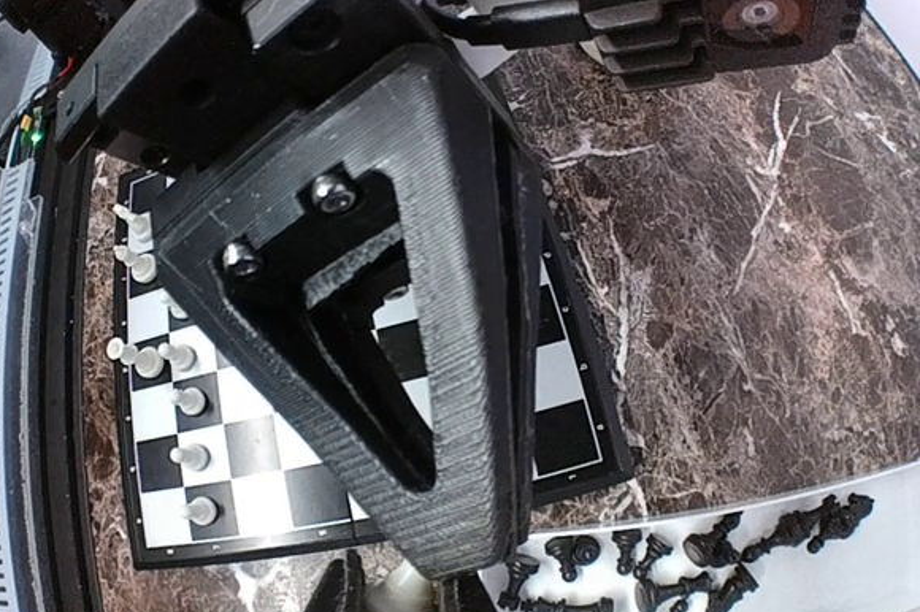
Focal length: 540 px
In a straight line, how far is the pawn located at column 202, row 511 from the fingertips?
21.4 centimetres
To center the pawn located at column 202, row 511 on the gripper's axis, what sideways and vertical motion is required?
10.7 centimetres to the left, then 13.0 centimetres down
